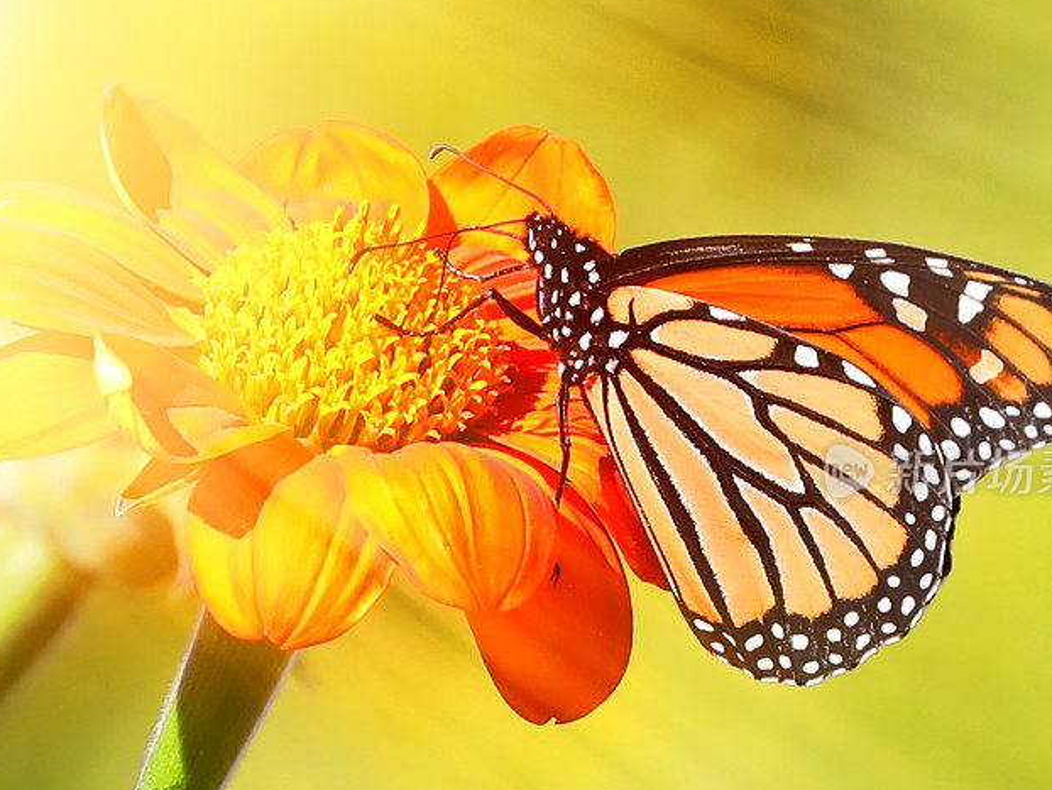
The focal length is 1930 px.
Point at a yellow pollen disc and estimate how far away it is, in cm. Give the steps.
Position in the image: (342, 340)
Endpoints: (203, 293), (504, 384)
Apparent size = √((504 − 203)² + (384 − 293)²) = 314 px
Physical size ≈ 2.5 cm
Depth = focal length × physical size / apparent size = 1930 × 2.5 / 314 = 15.4 cm
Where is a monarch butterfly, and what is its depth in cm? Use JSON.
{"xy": [805, 416], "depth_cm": 17.6}
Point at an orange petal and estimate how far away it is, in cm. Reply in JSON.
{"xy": [54, 266], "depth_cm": 14.7}
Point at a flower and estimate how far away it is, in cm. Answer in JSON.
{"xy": [305, 383], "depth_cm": 14.9}
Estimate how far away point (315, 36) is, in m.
0.17
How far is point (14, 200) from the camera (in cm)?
15.3
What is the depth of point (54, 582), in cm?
15.6
